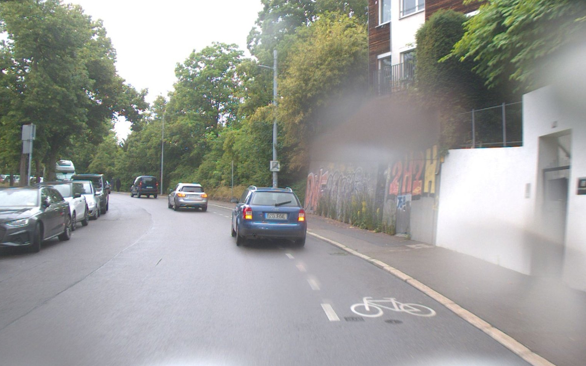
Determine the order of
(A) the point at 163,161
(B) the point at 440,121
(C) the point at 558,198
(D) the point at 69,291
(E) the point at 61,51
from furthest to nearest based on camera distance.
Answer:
(A) the point at 163,161 > (E) the point at 61,51 > (B) the point at 440,121 > (C) the point at 558,198 > (D) the point at 69,291

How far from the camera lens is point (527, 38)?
1138 centimetres

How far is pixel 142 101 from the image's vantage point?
122 feet

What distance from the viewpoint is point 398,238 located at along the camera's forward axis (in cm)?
1729

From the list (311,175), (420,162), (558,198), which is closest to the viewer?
(558,198)

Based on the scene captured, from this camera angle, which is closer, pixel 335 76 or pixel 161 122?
pixel 335 76

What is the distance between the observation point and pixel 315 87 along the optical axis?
98.7ft

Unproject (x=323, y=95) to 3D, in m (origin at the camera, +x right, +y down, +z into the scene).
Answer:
(1.54, -4.13, 30.39)

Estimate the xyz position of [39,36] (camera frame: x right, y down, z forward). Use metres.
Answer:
(-10.54, -5.80, 26.04)

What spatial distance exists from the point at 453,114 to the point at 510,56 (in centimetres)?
306

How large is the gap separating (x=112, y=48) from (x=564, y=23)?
3158 cm

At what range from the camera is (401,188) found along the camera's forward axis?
59.6 feet

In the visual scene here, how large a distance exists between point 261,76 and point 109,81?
10079 millimetres

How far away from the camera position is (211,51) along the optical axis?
61.8 m

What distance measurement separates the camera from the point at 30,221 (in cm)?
1354

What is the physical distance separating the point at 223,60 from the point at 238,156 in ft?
43.7

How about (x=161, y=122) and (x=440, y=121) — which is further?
(x=161, y=122)

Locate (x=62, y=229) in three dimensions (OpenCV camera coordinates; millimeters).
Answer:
(-5869, 1118, 15931)

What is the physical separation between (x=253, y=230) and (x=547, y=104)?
698 cm

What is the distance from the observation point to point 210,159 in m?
54.2

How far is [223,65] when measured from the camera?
58300mm

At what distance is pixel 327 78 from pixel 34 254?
1856cm

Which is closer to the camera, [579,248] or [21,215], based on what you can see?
[579,248]
